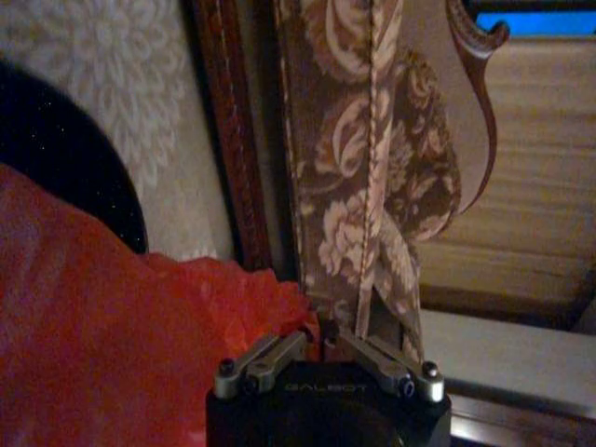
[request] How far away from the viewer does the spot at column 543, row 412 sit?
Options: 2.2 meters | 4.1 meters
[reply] 2.2 meters
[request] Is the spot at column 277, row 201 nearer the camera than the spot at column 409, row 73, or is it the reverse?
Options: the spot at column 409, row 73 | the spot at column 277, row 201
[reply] the spot at column 277, row 201
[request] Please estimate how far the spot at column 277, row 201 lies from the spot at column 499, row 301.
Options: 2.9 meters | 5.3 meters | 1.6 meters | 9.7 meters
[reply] 2.9 meters
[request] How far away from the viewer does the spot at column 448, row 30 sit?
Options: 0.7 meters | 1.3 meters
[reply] 1.3 meters
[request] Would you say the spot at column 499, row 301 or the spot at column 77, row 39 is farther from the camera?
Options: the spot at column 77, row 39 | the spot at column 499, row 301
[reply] the spot at column 499, row 301
